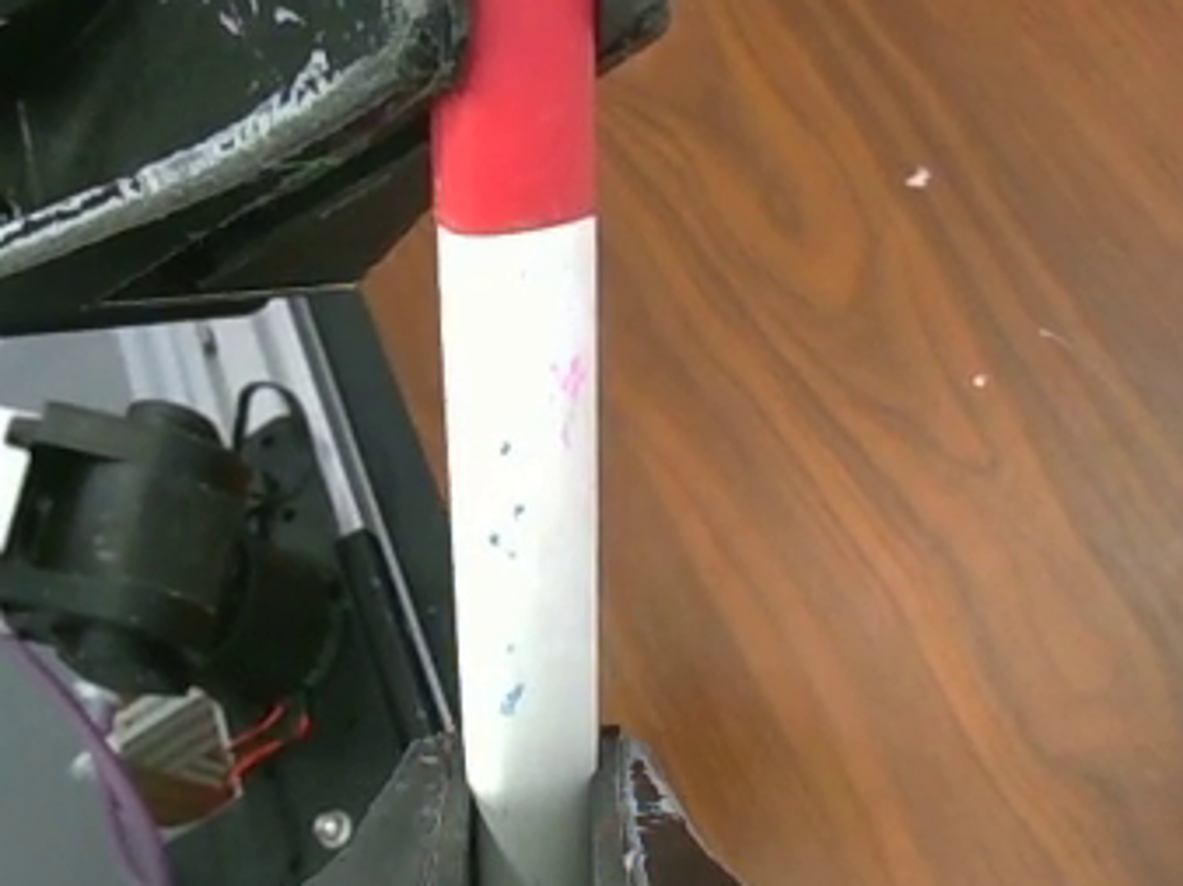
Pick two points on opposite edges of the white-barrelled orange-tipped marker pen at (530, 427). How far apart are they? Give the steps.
Physical size: about 1.2 cm
Endpoints: (449, 427), (596, 427)
Size in the image = 596 - 449 = 147 px
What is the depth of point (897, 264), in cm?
49.2
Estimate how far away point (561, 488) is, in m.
0.118
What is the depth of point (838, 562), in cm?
46.6
